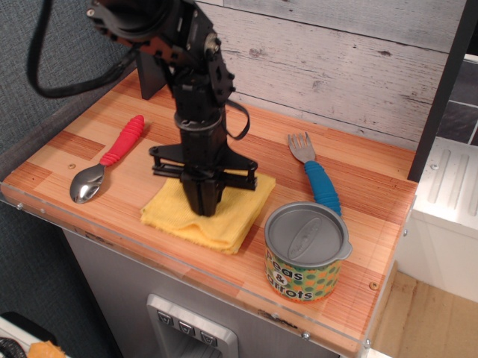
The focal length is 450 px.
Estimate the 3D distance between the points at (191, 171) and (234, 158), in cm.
4.3
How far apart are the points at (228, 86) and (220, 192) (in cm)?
10.0
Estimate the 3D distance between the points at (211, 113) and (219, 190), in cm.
7.7
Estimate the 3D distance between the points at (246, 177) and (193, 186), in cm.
5.1
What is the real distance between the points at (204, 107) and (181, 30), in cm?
7.6
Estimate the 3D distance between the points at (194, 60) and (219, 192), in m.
0.142
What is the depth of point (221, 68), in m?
0.357
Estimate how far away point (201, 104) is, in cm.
36.3
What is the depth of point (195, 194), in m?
0.432
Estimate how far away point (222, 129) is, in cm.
41.8
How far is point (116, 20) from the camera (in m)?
0.258
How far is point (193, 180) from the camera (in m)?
0.420
